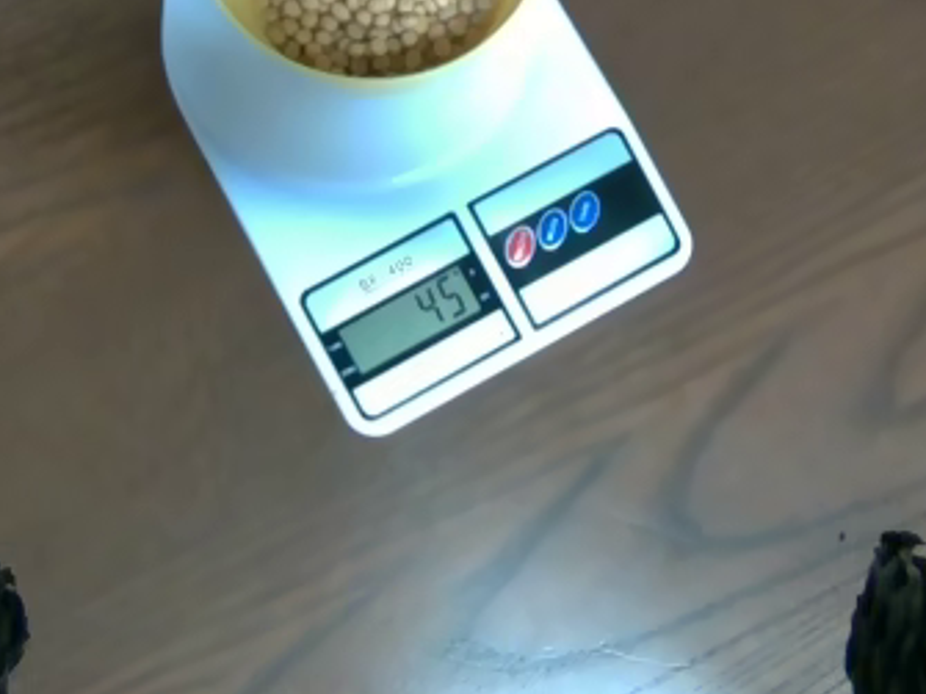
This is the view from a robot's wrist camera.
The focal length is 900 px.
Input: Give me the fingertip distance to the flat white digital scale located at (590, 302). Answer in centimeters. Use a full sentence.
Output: The Euclidean distance from the gripper fingertips to the flat white digital scale located at (590, 302) is 25.9 centimeters.
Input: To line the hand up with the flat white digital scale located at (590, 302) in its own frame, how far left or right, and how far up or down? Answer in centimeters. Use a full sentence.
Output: To line the gripper up with the flat white digital scale located at (590, 302) in its own frame, it should move 5.6 centimeters to the right and 8.5 centimeters down.
